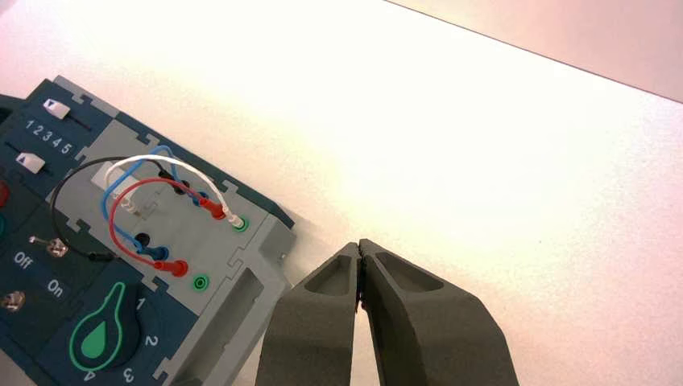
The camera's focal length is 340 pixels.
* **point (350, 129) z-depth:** 429 millimeters
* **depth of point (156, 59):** 499 millimeters
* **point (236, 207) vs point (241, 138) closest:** Point (236, 207)
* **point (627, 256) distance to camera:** 349 millimeters
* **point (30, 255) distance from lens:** 313 millimeters
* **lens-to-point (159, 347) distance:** 276 millimeters
